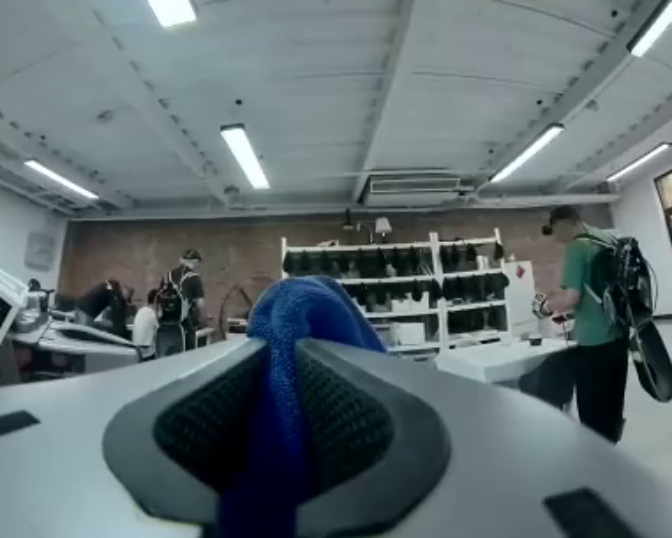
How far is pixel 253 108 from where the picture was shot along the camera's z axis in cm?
208.6

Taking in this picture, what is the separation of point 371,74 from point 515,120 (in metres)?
1.952

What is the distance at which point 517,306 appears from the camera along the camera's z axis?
3745mm

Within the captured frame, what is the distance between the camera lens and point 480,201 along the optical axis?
424.2 centimetres

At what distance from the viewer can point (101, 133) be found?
1979mm

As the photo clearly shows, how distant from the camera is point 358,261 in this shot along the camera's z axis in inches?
143.38

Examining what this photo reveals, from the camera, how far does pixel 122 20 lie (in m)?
0.880

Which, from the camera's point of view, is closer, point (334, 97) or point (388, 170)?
point (334, 97)

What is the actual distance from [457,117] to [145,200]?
502.2 cm

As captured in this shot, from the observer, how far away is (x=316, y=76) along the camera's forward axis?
179.3 centimetres

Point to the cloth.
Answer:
[272, 447]

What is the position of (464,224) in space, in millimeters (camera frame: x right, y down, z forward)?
(2185, -672, 4376)

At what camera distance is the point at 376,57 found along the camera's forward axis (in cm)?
164.4

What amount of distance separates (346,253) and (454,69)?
2.469 metres

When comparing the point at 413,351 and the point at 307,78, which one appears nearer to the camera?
the point at 307,78

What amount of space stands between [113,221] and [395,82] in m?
5.180

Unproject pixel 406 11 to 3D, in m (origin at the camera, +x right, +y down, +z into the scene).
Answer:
(0.515, -1.509, 1.160)
